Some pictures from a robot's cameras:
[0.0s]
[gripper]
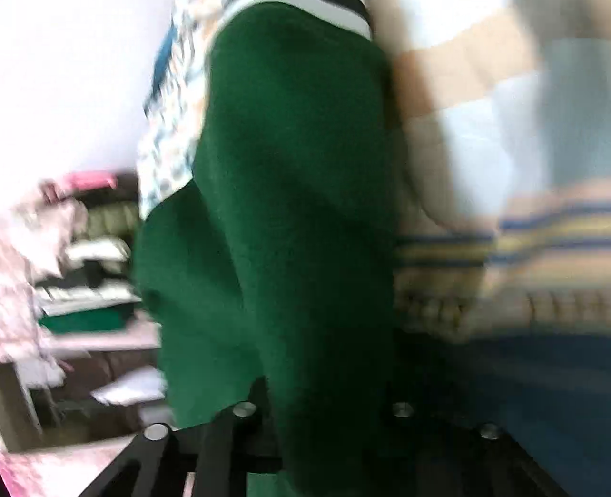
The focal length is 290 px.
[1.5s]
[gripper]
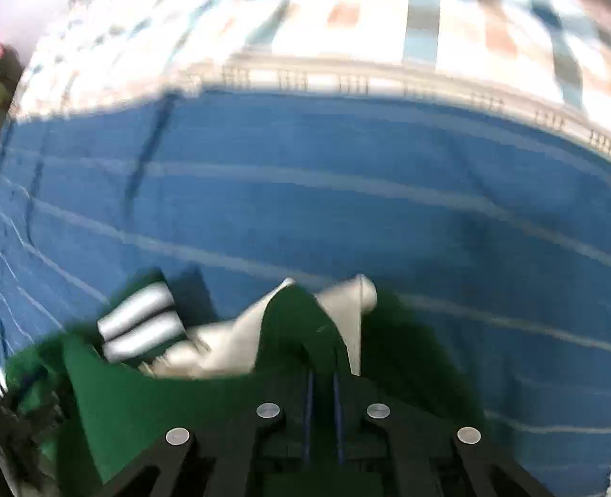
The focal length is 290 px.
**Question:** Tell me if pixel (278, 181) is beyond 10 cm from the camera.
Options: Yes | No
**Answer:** Yes

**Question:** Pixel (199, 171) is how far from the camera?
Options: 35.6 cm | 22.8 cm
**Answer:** 22.8 cm

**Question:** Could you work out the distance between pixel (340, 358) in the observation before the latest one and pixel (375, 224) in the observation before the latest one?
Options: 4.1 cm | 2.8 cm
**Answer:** 4.1 cm

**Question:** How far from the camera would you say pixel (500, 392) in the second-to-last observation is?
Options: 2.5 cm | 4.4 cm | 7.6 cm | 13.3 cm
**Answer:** 7.6 cm

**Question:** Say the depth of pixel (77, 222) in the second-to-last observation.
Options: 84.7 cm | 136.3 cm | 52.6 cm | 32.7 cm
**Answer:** 136.3 cm

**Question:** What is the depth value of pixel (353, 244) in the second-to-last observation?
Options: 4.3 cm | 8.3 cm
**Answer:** 8.3 cm

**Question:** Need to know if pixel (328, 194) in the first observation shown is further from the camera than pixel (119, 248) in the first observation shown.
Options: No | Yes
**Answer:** No

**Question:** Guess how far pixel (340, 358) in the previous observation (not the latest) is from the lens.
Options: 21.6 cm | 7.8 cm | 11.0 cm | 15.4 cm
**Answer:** 7.8 cm

